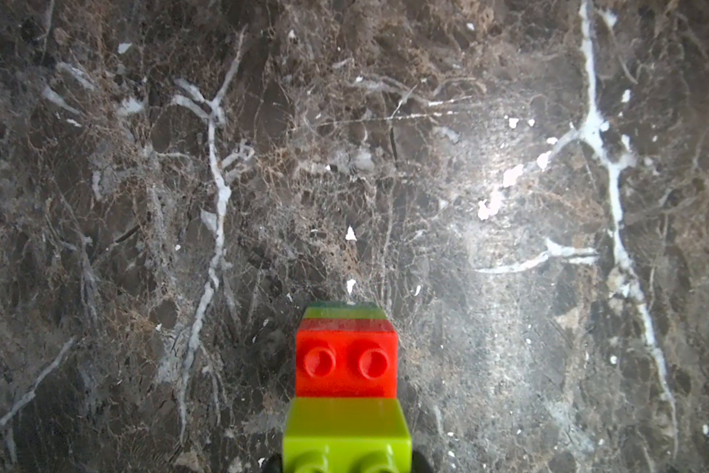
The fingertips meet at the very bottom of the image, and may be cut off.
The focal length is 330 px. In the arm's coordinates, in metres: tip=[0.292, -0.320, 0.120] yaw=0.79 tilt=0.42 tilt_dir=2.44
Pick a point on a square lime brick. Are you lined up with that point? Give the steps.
Square lime brick: at (348, 443)
Where the gripper would land: (339, 467)
Gap right in the image ≈ 0.003 m
Gap up in the image ≈ 0.014 m
Image right, in the arm's axes = (cos(yaw), sin(yaw)) = (cos(0.79), sin(0.79)) = (0.704, 0.710)
Image up, in the arm's axes = (-sin(yaw), cos(yaw)) = (-0.710, 0.704)
Move = gap right × image right + gap up × image up = 0.003 × (0.704, 0.710) + 0.014 × (-0.710, 0.704) = (-0.008, 0.012) m
Goal = tip + move = (0.292, -0.320) + (-0.008, 0.012) = (0.284, -0.308) m
Distance to move = √((-0.008)² + 0.012²) = 0.014 m
Lined up (within 0.02 m)? 0.014 < 0.02, so yes
